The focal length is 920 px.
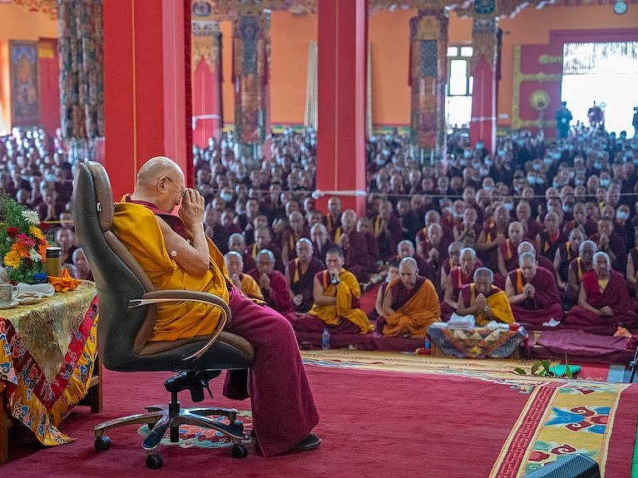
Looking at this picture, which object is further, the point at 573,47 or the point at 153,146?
the point at 573,47

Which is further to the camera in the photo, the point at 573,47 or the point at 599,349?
the point at 573,47

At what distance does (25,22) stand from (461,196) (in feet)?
37.8

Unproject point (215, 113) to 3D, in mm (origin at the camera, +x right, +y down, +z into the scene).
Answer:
(-2328, -2812, 20483)

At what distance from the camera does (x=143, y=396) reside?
4.61 metres

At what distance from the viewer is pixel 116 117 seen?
5.86m

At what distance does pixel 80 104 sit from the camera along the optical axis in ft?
41.1

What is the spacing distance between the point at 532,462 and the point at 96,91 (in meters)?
10.0

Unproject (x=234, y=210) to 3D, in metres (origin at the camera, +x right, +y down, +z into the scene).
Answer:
(-1.16, -0.39, 12.62)

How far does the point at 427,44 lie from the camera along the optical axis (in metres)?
15.7

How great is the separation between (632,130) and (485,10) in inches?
247

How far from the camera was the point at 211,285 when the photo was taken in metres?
3.61

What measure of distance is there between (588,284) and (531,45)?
1428cm

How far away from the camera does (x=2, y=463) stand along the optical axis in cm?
353

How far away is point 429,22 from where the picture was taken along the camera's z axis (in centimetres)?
1578

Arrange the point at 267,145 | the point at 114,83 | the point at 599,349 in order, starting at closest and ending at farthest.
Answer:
the point at 114,83 < the point at 599,349 < the point at 267,145

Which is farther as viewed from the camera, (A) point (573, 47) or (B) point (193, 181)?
(A) point (573, 47)

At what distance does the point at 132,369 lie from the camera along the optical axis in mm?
3504

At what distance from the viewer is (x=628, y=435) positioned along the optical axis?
156 inches

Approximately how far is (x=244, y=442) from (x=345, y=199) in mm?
7610

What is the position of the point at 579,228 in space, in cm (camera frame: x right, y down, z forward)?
(286, -12, 1007)

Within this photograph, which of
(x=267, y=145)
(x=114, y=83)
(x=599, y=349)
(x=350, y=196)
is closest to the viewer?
(x=114, y=83)

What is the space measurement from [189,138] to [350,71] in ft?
16.8
